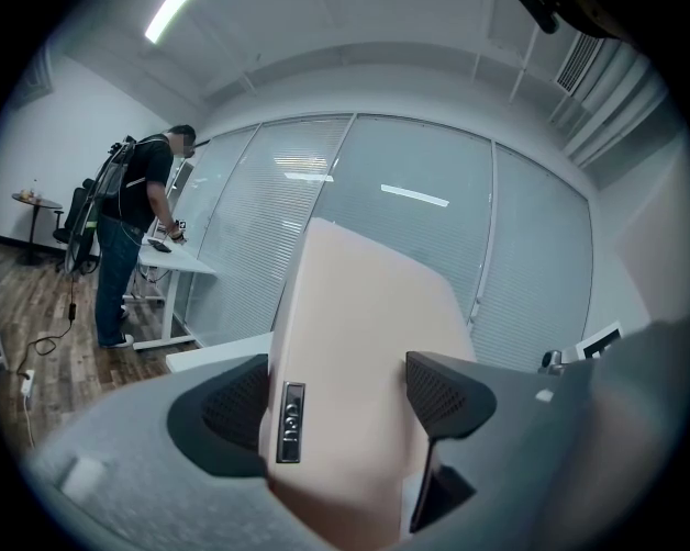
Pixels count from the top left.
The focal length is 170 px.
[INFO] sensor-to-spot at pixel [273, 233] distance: 1110 millimetres
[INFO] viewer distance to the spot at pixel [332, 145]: 1091 millimetres
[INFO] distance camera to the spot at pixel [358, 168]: 1013 millimetres
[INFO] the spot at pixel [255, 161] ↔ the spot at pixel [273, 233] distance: 864 millimetres
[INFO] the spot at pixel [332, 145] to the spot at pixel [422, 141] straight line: 673 millimetres
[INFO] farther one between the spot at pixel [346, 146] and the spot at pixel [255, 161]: The spot at pixel [255, 161]
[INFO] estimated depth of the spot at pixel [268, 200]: 1163 millimetres
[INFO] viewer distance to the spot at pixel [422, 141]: 930 millimetres
